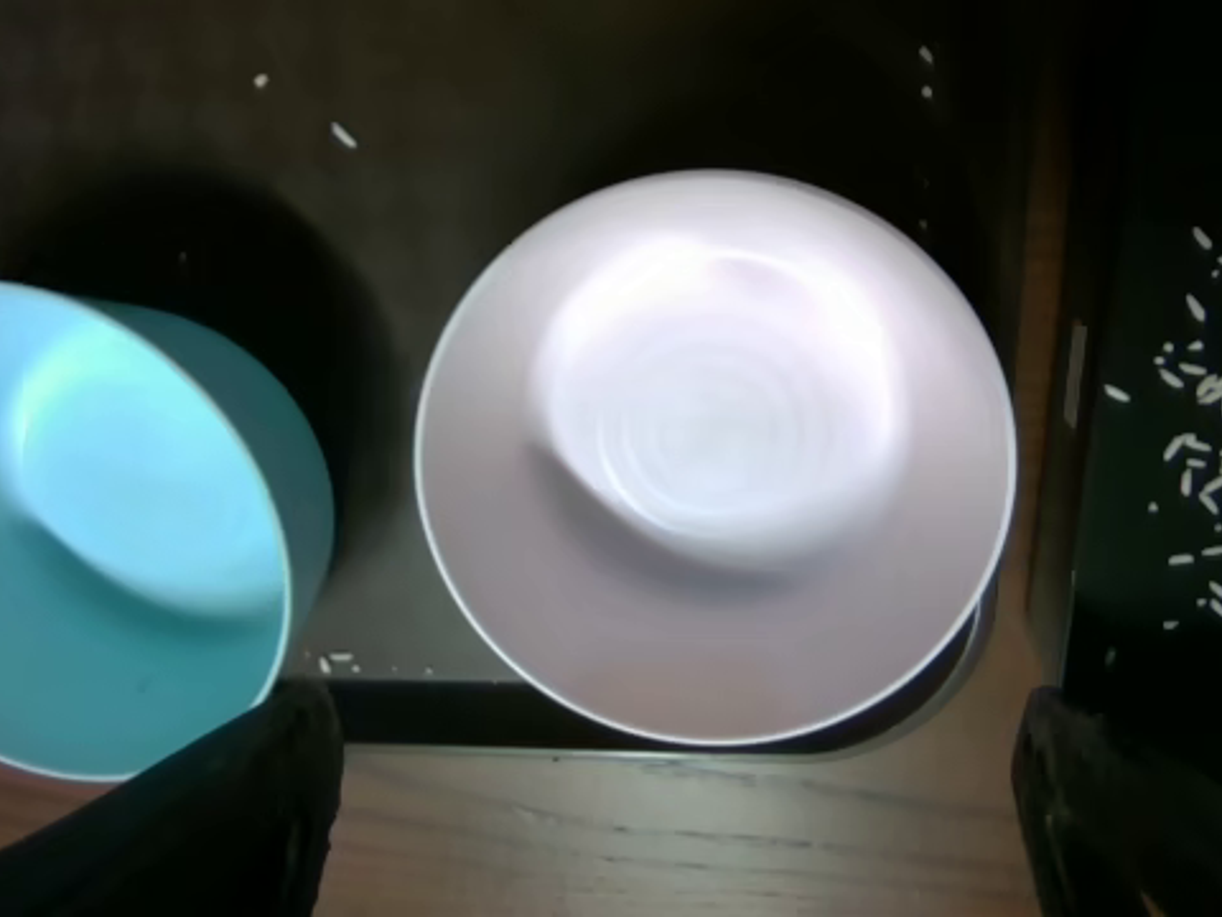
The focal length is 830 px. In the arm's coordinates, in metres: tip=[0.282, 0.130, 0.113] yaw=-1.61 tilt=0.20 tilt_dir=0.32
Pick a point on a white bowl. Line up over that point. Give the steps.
White bowl: at (716, 424)
Where the gripper would land: (703, 479)
Offset right in the image: about 0.003 m
Offset up in the image: about 0.014 m
Image right, in the arm's axes = (cos(yaw), sin(yaw)) = (cos(-1.61), sin(-1.61)) = (-0.039, -0.999)
Image up, in the arm's axes = (-sin(yaw), cos(yaw)) = (0.999, -0.039)
Move = offset right * image right + offset up * image up = 0.003 * (-0.039, -0.999) + 0.014 * (0.999, -0.039) = (0.014, -0.004) m
New position = tip + move = (0.282, 0.130) + (0.014, -0.004) = (0.296, 0.126) m
Length of the move = sqrt(0.014^2 + (-0.004)^2) = 0.015 m
Already lined up (within 0.02 m)? 0.015 < 0.02, so yes
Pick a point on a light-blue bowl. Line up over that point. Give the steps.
Light-blue bowl: at (100, 508)
Where the gripper would land: (703, 479)
Offset right in the image: about -0.169 m
Offset up in the image: about -0.013 m
Image right, in the arm's axes = (cos(yaw), sin(yaw)) = (cos(-1.61), sin(-1.61)) = (-0.039, -0.999)
Image up, in the arm's axes = (-sin(yaw), cos(yaw)) = (0.999, -0.039)
Move = offset right * image right + offset up * image up = -0.169 * (-0.039, -0.999) + (-0.013) * (0.999, -0.039) = (-0.006, 0.169) m
New position = tip + move = (0.282, 0.130) + (-0.006, 0.169) = (0.276, 0.299) m
Length of the move = sqrt((-0.006)^2 + 0.169^2) = 0.169 m
Already lined up (within 0.02 m)? 0.169 >= 0.02, so no
